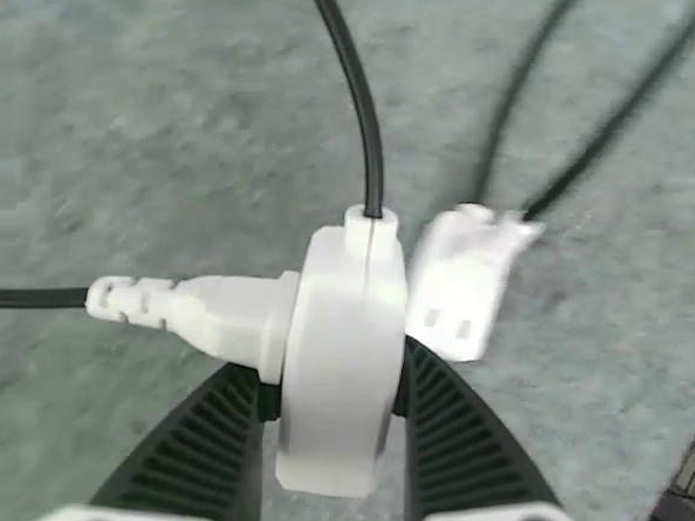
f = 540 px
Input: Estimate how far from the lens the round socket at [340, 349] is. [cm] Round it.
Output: Around 11 centimeters.
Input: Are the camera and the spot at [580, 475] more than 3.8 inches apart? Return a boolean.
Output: True
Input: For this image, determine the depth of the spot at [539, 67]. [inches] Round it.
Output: Around 9 inches.
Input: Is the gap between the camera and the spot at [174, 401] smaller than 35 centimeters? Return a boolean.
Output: True
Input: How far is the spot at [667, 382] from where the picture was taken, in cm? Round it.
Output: Around 22 centimeters.
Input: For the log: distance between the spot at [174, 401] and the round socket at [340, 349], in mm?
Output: Around 100 millimeters.
